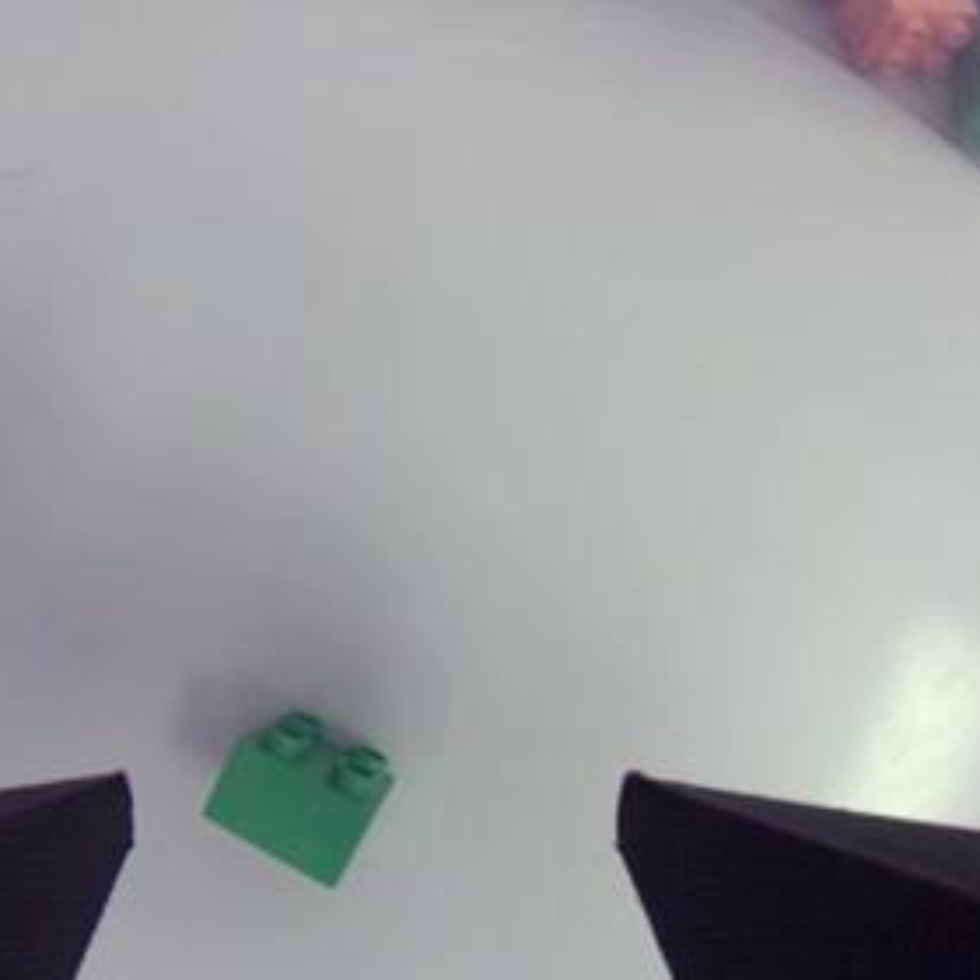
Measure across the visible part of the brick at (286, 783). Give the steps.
Actual span ≈ 3.2 cm
Endpoints: (228, 752), (370, 828)
Apparent span = √((370 − 228)² + (828 − 752)²) = 161 px
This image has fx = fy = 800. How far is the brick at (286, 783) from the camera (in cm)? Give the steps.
Distance = focal length × actual span / apparent span = 800 × 3.2 / 161 = 15.9 cm
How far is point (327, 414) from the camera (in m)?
0.185
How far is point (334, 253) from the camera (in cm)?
18.4
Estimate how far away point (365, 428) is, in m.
0.183
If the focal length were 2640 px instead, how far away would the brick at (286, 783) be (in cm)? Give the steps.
Distance = focal length × actual span / apparent span = 2640 × 3.2 / 161 = 52.5 cm
